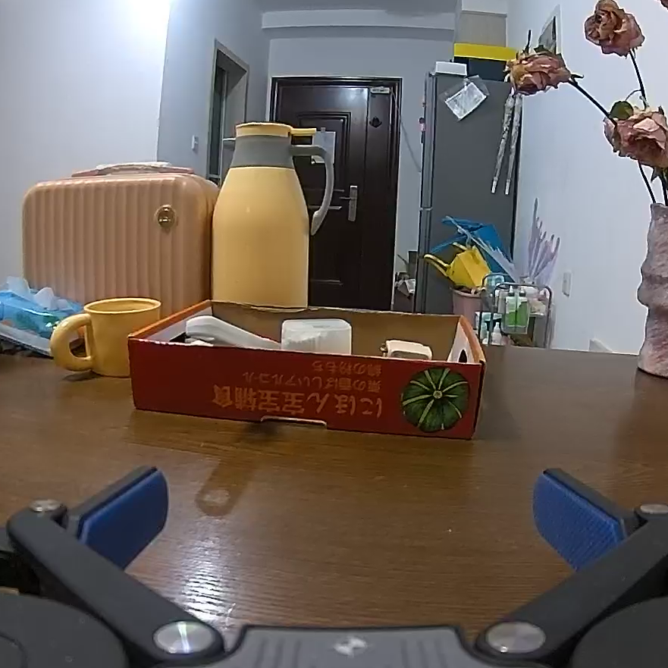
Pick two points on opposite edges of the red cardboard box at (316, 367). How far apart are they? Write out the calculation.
Actual size: about 32.3 cm
Endpoints: (129, 355), (482, 378)
Size in the image = sqrt((482 - 129)^2 + (378 - 355)^2) = 354 px
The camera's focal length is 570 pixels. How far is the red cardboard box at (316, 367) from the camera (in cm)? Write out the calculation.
Depth = focal length * actual size / size in the image = 570 * 32.3 / 354 = 52.0 cm
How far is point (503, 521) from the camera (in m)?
0.35
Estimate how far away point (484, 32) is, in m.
3.51
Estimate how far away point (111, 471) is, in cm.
39.3
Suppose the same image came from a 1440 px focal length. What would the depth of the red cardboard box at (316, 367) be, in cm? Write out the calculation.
Depth = focal length * actual size / size in the image = 1440 * 32.3 / 354 = 131.4 cm
